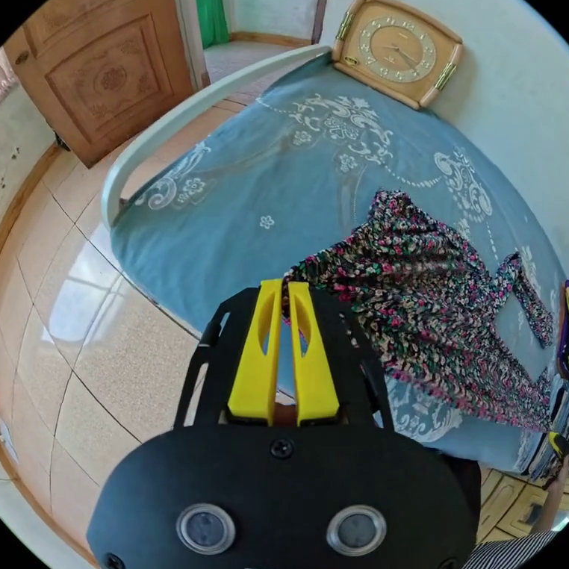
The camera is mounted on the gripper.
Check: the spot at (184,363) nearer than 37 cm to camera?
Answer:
No
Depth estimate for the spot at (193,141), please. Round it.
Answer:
About 105 cm
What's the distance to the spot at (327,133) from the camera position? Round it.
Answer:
About 39 cm
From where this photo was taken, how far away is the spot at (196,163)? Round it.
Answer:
About 33 cm
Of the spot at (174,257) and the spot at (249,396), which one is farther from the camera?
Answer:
The spot at (174,257)
